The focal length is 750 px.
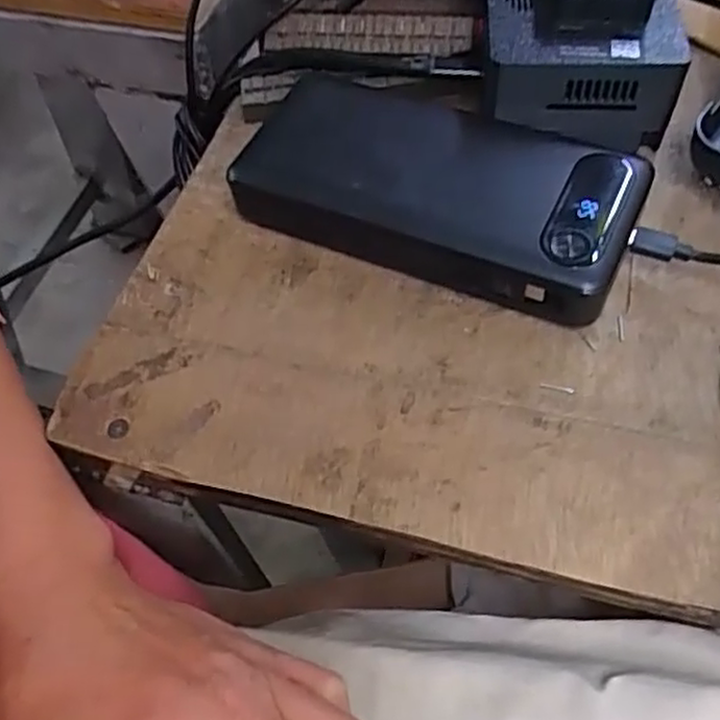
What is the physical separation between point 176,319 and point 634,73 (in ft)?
0.65

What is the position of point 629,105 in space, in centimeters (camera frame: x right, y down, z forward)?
(10.7, -10.0, 29.3)

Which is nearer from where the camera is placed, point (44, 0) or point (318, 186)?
point (318, 186)

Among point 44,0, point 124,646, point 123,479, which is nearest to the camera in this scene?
point 124,646

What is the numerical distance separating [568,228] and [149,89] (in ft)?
1.22

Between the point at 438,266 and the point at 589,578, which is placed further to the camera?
the point at 438,266

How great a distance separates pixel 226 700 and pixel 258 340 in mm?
128

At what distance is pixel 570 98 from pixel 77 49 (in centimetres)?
36.8

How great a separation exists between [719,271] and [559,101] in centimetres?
9.0

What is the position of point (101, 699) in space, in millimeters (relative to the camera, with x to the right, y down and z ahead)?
(-67, 89, 195)

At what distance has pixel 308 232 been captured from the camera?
11.91 inches

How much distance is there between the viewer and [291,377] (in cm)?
27.2

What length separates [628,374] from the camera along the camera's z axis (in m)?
0.26

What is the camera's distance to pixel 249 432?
0.26 metres

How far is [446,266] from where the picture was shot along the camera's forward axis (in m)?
0.28

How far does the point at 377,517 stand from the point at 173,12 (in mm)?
370

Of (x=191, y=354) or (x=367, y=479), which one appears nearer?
(x=367, y=479)

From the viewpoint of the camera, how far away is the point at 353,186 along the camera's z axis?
0.28 meters

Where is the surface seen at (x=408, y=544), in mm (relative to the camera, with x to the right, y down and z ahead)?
(16, 60, 241)

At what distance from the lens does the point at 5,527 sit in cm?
23.6

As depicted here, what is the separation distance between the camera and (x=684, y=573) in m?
0.22

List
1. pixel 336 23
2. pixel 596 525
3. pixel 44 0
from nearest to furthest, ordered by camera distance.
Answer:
pixel 596 525
pixel 336 23
pixel 44 0

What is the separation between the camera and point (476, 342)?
27.4 centimetres
